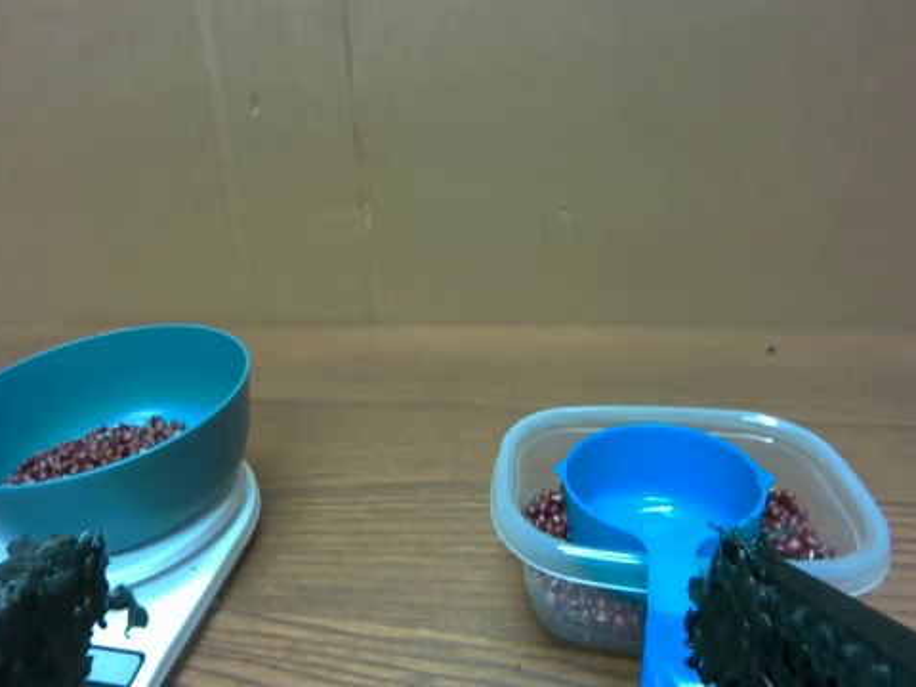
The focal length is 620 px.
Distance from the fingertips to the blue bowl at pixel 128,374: 0.373m.
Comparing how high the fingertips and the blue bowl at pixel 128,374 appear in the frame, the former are lower.
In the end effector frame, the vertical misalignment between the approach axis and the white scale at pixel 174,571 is 0.170m down.
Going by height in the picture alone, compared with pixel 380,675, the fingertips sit higher.
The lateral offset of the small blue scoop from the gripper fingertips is 0.131m to the right.
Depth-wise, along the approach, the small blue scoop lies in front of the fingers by 0.191m.
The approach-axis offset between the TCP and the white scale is 0.168m.
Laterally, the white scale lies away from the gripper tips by 0.122m to the left.
